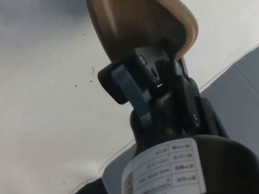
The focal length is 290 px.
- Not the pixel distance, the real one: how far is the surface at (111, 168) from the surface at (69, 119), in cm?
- Looks like 84.3 centimeters.
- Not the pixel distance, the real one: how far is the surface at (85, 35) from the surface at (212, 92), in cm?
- Looks like 87.9 centimeters.
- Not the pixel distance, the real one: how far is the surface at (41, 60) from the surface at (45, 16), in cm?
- Looks like 5.4 centimeters.
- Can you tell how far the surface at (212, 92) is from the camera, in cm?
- The surface at (212, 92) sits about 110.4 centimeters away.
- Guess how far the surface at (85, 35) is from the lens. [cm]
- Roughly 30.1 centimeters.
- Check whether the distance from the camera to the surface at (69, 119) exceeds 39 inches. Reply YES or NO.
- NO.
